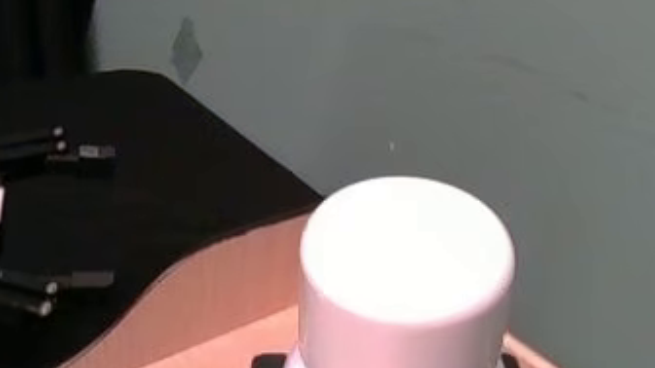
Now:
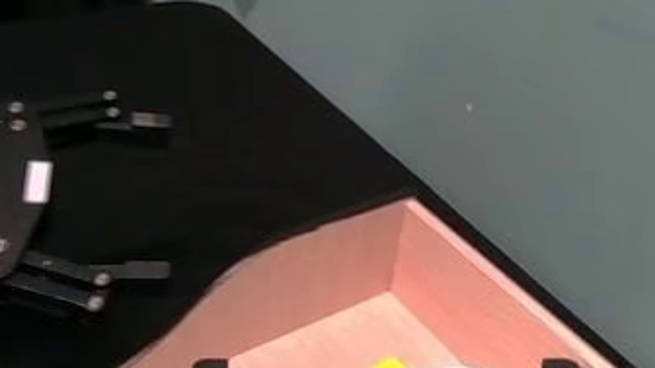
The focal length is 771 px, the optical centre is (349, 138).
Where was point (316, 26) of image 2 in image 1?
[252, 84]
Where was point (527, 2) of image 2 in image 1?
[435, 46]
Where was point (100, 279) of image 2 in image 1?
[50, 288]
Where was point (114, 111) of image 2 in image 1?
[62, 145]
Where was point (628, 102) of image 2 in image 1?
[526, 127]
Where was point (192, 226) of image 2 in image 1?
[136, 267]
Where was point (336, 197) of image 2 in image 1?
hidden
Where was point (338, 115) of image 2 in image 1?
[275, 165]
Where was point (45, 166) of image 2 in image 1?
out of view
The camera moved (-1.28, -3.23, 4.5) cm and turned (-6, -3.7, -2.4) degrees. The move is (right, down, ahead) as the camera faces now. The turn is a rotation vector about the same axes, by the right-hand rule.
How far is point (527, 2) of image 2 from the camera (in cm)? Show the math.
In image 1: (435, 46)
Lens distortion: small
Without the rotation = (435, 46) rotated by (6, 3.7, 2.4) degrees = (494, -34)
Disparity in y = -34 - 2 = -36 px
Pixels from centre = -34 - 138 = -172 px
Depth = (focal length * move down - pixels from centre * move ahead) / disparity = (771 * (-3.23) - (-172) * 4.5) / (-36) = (-2490.33 - (-774)) / (-36) = -1716.33 / (-36) = 47.7 cm
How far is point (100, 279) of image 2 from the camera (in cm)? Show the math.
In image 1: (50, 288)
Lens distortion: small
Without the rotation = (50, 288) rotated by (6, 3.7, 2.4) degrees = (106, 192)
Disparity in y = 192 - 279 = -87 px
Pixels from centre = 192 - 138 = 54 px
Depth = (focal length * move down - pixels from centre * move ahead) / disparity = (771 * (-3.23) - 54 * 4.5) / (-87) = (-2490.33 - 243) / (-87) = -2733.33 / (-87) = 31.4 cm
